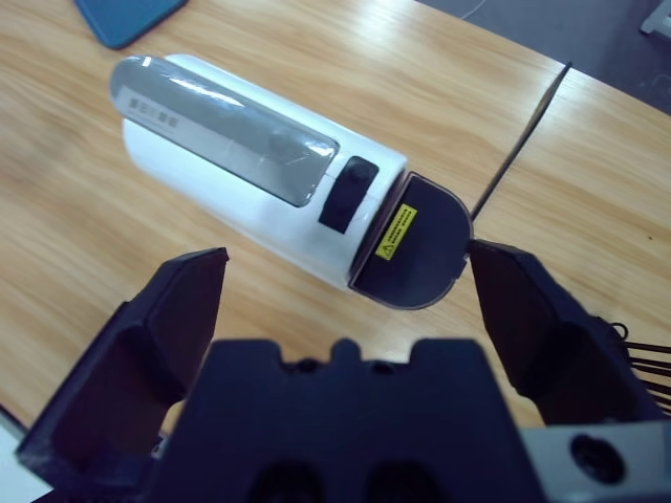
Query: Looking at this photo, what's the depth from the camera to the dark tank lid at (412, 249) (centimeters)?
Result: 24.1 cm.
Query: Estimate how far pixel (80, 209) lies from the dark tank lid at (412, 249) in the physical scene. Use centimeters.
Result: Just about 48.9 cm.
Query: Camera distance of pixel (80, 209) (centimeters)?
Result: Its depth is about 44.8 cm.
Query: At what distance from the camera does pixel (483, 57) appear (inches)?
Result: Close to 17.3 in.
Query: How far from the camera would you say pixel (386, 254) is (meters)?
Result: Somewhere near 0.242 m.
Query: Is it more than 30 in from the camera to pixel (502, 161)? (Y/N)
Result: N
